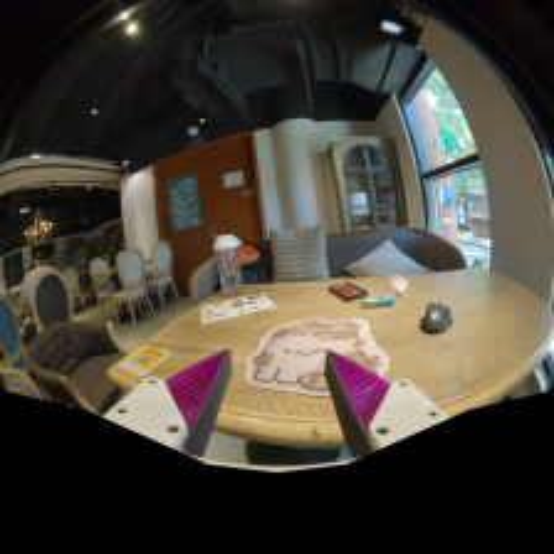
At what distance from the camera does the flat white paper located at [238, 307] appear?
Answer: 65.5 cm
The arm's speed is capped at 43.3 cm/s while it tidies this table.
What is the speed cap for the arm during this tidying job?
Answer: The arm's speed is capped at 43.3 cm/s.
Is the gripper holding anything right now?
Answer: No, its jaws are open with nothing held between them.
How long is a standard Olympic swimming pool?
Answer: An Olympic swimming pool is 50 metres long.
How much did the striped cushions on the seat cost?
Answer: I can't tell what the cushions cost from a photo.
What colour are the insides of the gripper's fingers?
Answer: They are a purple-magenta colour.
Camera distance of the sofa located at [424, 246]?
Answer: 142.0 cm
